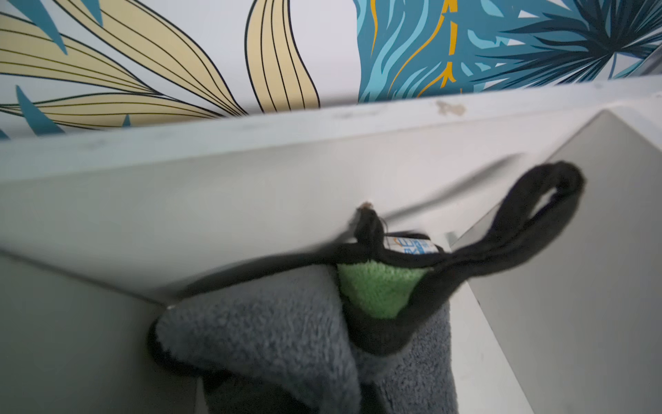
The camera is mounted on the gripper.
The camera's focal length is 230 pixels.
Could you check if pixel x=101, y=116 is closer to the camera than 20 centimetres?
No.

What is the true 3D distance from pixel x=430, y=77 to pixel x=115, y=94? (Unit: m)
The distance from pixel x=430, y=77 to pixel x=115, y=94 is 0.394 metres.

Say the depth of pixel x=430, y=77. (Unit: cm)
Pixel x=430, y=77 appears at a camera distance of 33.6 centimetres.

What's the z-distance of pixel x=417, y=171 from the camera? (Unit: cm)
The estimated depth of pixel x=417, y=171 from the camera is 7.7 centimetres.

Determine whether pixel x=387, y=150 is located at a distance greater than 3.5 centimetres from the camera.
Yes.

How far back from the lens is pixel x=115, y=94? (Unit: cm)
The distance between the lens and pixel x=115, y=94 is 25.2 centimetres.

